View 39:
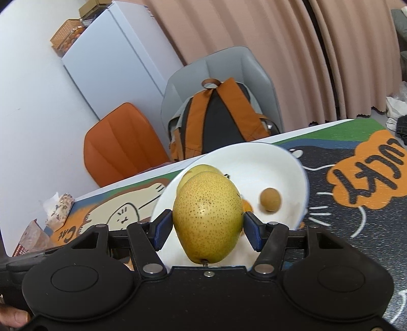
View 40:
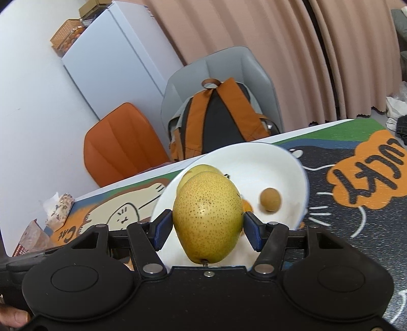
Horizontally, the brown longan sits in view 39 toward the right.
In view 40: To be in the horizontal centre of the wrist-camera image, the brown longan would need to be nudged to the left.
